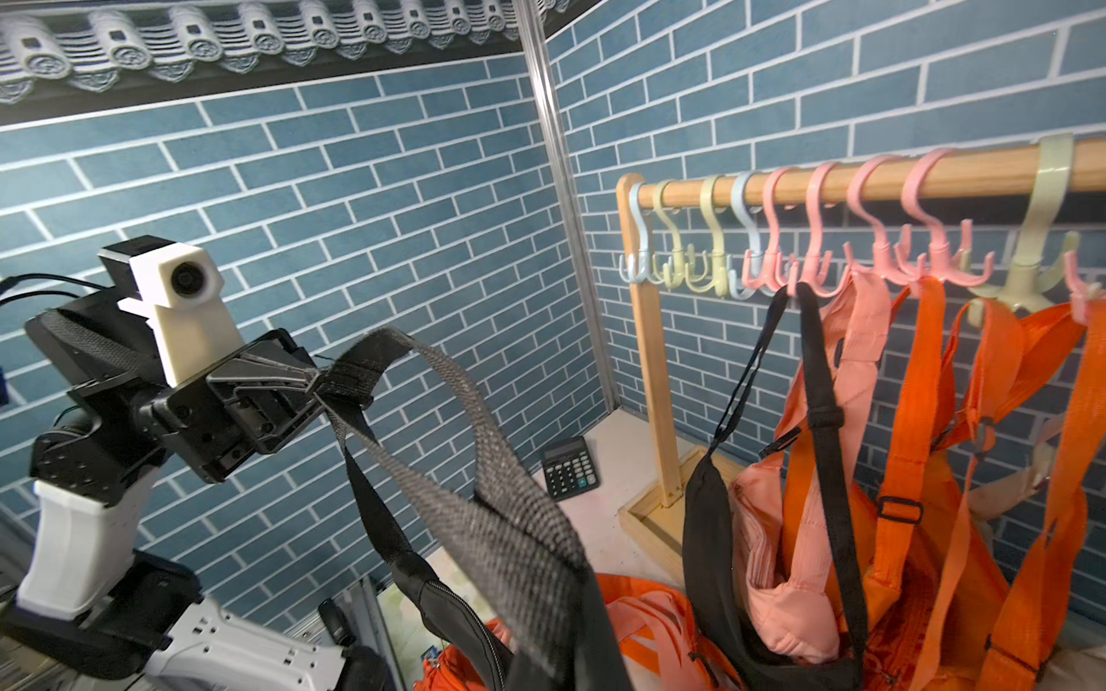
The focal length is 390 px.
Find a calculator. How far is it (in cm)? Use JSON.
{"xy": [566, 459], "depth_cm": 93.2}
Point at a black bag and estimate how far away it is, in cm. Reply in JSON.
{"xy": [766, 670], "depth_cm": 42.2}
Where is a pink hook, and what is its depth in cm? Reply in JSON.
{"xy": [942, 260], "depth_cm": 32.5}
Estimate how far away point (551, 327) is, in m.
0.98
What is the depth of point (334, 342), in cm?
70.1
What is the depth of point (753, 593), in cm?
44.7
